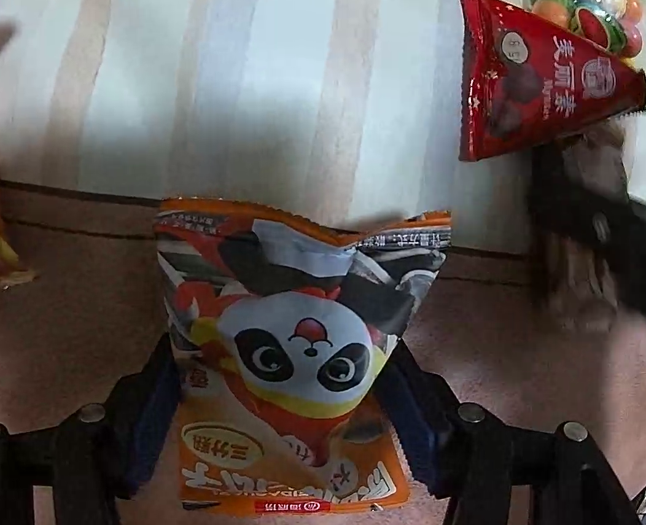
Query: Between point (x=563, y=40) and point (x=413, y=455), what's closest to the camera?
Result: point (x=413, y=455)
Query: Identify whichever of point (x=309, y=268) and point (x=45, y=355) lies farther from the camera.
Result: point (x=45, y=355)
Query: Camera-to-point (x=355, y=485) range?
Result: about 0.101 meters
Query: Can you measure point (x=309, y=268) to point (x=355, y=485)?
Result: about 0.070 meters
Query: Which of these two is further from the camera: point (x=454, y=355), point (x=121, y=53)?
Result: point (x=454, y=355)
